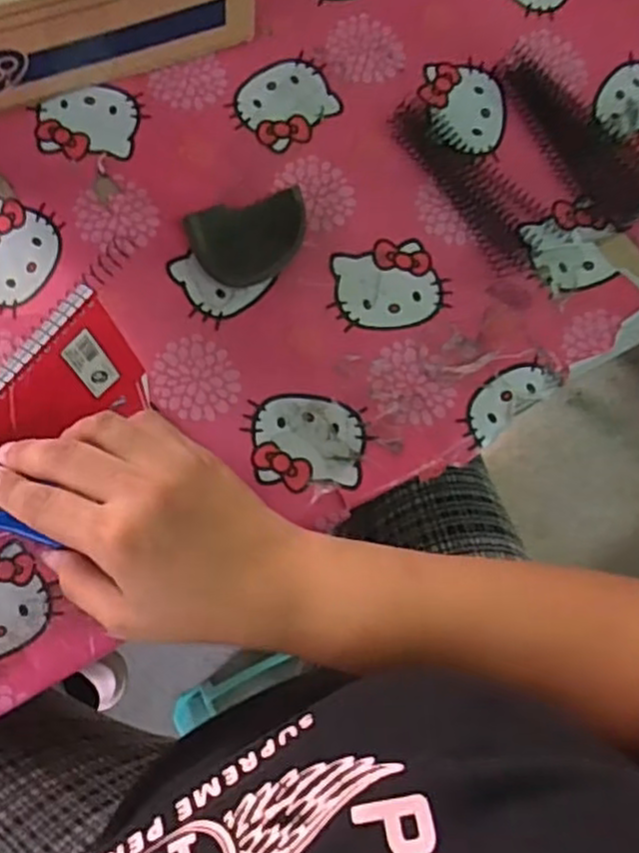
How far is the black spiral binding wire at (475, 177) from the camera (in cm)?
56.8
